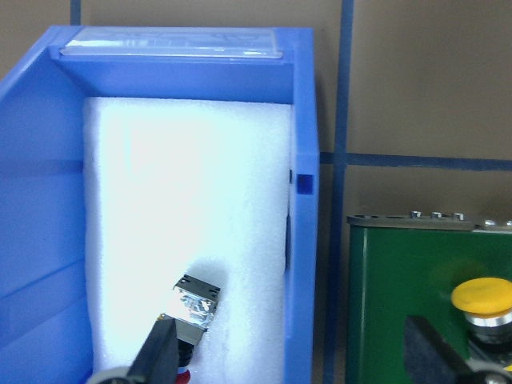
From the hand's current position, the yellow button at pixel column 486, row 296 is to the right.
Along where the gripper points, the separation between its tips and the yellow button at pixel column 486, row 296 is 0.081 meters.
